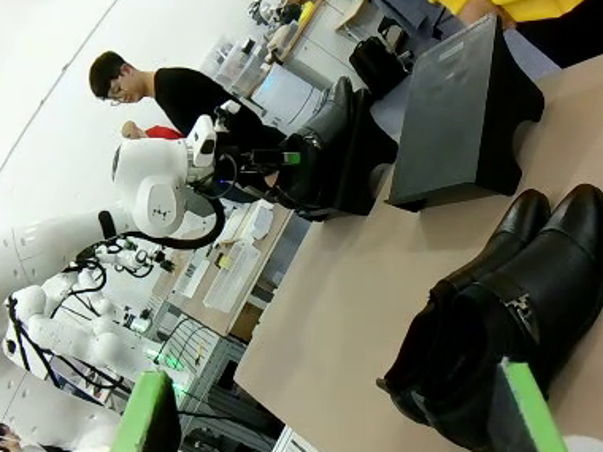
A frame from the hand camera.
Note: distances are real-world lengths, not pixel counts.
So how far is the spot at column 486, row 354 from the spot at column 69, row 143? 4.77 metres
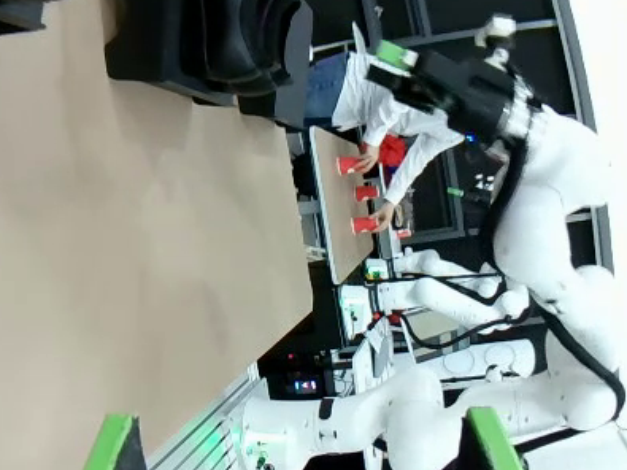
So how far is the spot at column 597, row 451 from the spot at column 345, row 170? 3.09 metres
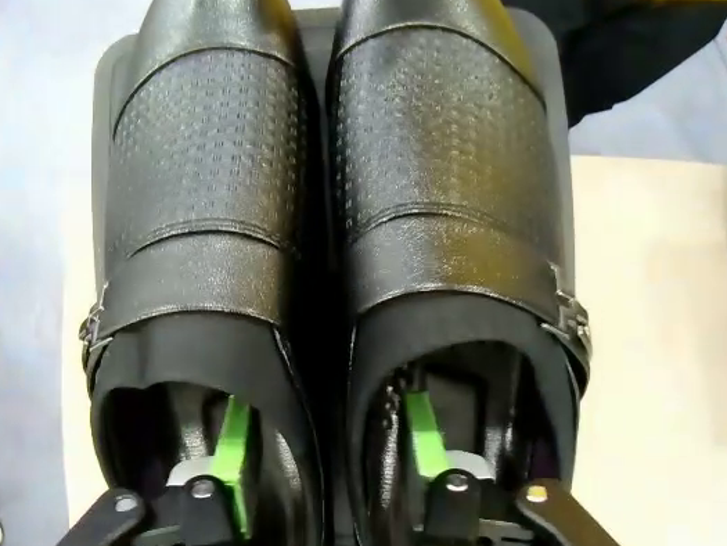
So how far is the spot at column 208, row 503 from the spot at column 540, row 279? 0.09 metres
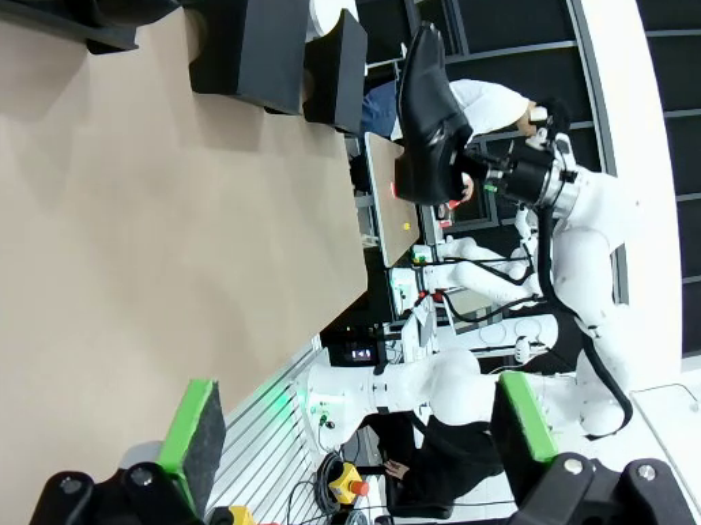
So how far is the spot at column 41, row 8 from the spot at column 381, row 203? 1.91 metres
